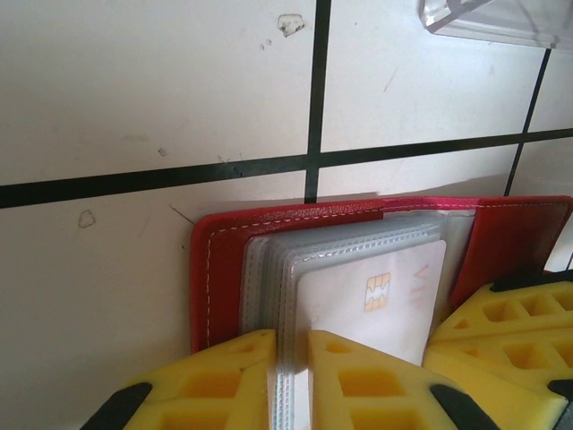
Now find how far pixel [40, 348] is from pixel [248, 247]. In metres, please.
0.047 m
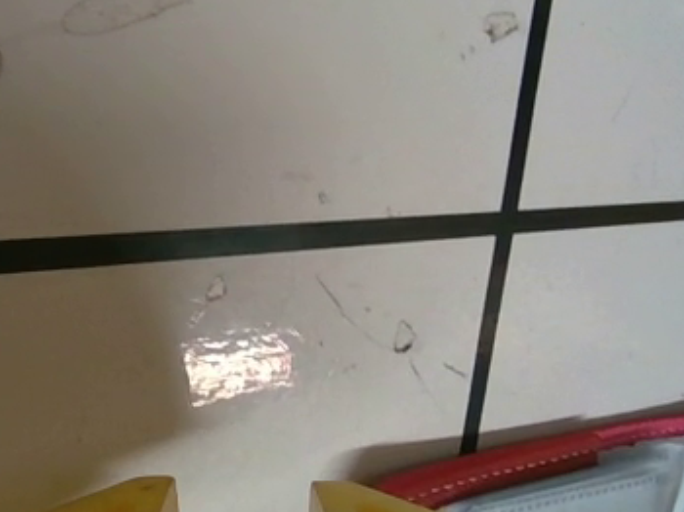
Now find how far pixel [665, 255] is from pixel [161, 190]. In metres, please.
0.107 m
